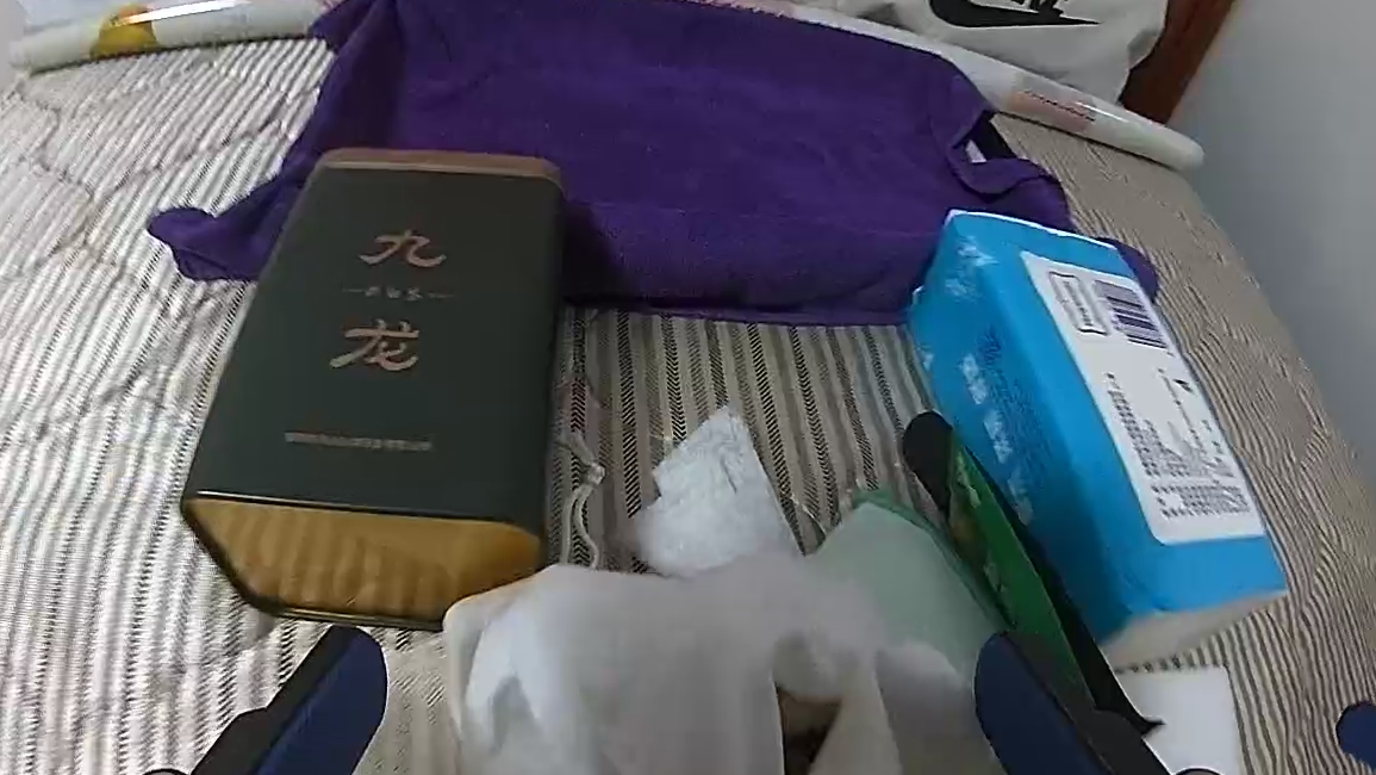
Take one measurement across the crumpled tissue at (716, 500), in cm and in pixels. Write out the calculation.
True size ≈ 4.1 cm
Opposite edges: (633, 536), (768, 478)
Size in pixels = √((768 − 633)² + (536 − 478)²) = 147 px
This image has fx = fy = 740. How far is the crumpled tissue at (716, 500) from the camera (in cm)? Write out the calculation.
Depth = focal length × true size / size in pixels = 740 × 4.1 / 147 = 20.6 cm
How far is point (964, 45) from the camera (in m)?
0.429
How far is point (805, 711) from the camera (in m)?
0.106
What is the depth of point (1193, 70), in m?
0.565
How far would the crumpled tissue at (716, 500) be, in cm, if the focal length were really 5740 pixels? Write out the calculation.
Depth = focal length × true size / size in pixels = 5740 × 4.1 / 147 = 160.1 cm
